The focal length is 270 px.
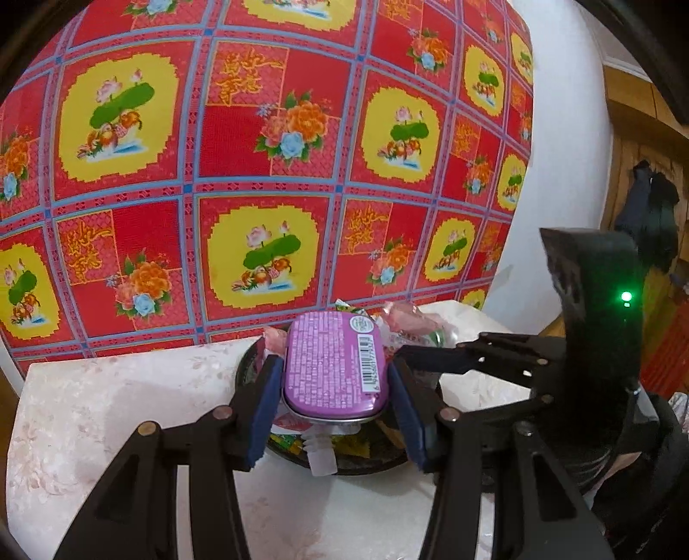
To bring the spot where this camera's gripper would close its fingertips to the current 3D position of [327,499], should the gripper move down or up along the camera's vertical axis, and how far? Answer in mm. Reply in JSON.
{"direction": "down", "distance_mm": 98}

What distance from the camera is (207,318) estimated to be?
0.254 metres

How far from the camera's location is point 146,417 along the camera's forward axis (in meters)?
0.154

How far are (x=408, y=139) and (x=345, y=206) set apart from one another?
4.45 inches

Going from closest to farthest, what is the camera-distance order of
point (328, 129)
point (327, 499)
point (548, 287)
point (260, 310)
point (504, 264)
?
1. point (327, 499)
2. point (328, 129)
3. point (260, 310)
4. point (504, 264)
5. point (548, 287)

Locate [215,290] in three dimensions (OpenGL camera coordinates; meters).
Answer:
(-0.117, 0.004, -0.245)

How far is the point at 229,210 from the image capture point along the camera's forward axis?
0.214 m

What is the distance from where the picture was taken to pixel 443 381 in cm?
24.2

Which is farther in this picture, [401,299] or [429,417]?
[401,299]

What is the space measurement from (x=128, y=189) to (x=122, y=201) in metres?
0.012

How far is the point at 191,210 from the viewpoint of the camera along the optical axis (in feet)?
0.646

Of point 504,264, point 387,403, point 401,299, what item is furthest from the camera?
point 504,264

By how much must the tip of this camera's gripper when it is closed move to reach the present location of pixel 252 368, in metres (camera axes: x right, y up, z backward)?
(-0.066, -0.027, -0.073)

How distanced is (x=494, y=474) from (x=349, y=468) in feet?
0.345

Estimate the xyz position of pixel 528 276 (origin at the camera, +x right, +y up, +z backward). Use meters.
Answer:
(0.604, 0.052, -0.656)

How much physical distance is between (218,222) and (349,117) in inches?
6.32

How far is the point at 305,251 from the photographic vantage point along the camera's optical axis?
273mm

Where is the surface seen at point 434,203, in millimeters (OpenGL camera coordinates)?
(136, 121, -324)

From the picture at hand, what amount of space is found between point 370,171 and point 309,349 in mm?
215

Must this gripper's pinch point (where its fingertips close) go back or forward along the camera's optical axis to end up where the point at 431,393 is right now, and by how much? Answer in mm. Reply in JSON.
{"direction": "back", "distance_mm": 42}

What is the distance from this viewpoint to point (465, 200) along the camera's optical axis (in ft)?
1.147

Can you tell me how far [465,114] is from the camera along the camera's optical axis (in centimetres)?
26.9

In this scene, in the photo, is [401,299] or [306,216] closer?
[306,216]

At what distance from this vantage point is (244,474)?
0.139 meters

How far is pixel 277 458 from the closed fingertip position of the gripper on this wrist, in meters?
0.093

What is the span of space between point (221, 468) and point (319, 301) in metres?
0.264

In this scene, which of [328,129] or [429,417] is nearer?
[429,417]
